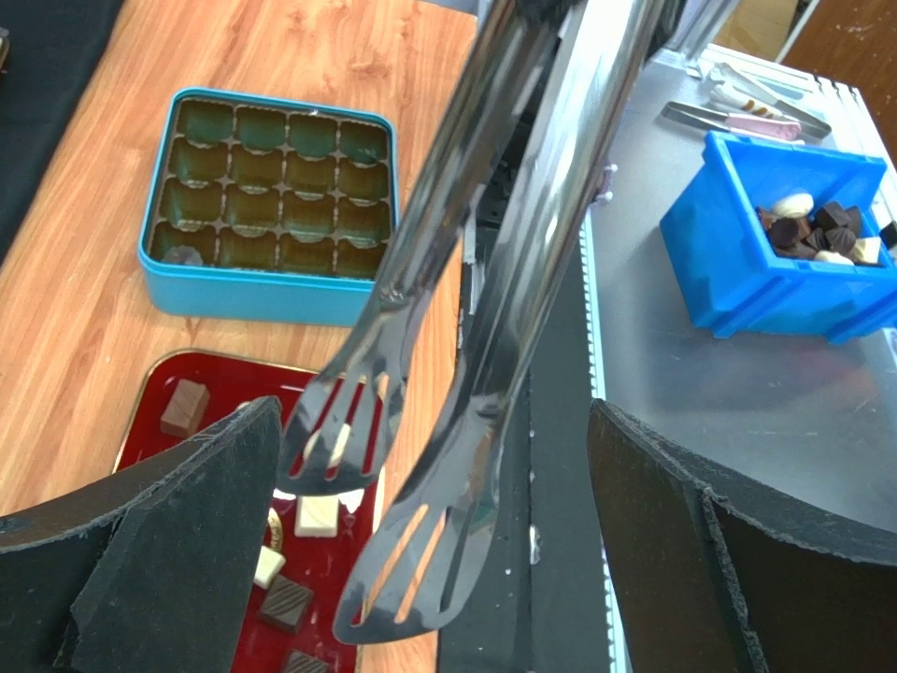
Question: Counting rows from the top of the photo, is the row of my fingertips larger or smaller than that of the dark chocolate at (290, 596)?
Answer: smaller

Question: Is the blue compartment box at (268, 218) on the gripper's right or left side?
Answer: left

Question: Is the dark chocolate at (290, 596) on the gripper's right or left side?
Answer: left

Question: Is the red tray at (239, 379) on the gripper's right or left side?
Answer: left

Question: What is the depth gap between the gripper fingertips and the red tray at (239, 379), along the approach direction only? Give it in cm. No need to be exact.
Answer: 17 cm

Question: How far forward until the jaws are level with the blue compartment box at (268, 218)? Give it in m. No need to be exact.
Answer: 0.29 m

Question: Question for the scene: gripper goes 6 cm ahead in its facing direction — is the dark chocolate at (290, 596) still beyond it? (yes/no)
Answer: no

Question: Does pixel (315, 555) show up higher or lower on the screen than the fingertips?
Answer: lower

